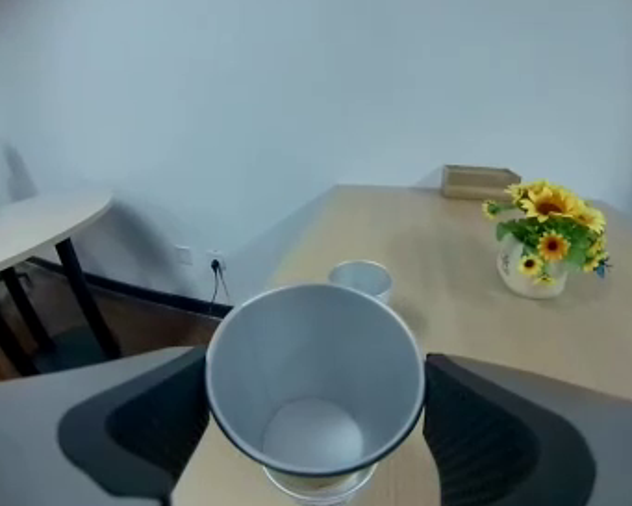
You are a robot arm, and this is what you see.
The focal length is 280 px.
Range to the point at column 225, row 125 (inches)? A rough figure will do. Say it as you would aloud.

thirty-eight inches

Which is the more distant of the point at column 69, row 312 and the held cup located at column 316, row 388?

the point at column 69, row 312

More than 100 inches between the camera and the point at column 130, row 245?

no

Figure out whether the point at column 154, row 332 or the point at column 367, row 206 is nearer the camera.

the point at column 367, row 206

